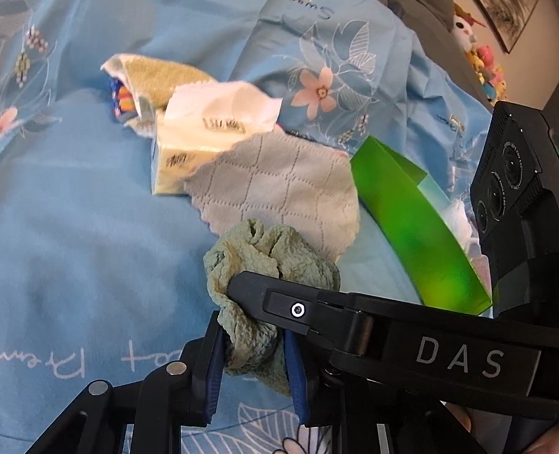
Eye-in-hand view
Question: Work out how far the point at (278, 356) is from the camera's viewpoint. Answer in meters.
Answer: 0.109 meters.

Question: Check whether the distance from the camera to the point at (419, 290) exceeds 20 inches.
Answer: No.

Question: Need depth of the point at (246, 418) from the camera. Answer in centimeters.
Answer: 11.5 centimeters.

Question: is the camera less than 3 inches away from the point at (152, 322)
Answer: No.

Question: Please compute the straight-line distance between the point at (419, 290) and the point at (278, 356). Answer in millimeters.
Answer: 218 millimeters.

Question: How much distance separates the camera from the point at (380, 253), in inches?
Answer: 11.1 inches.

